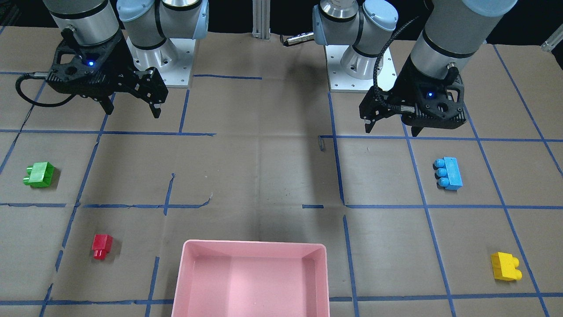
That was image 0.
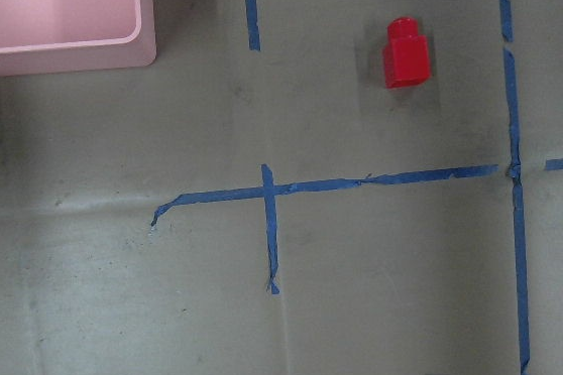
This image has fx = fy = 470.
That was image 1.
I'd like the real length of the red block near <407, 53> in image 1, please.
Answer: It measures roughly 6.0 cm.
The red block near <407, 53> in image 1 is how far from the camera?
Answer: About 41.4 cm.
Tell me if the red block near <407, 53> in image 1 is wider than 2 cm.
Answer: Yes.
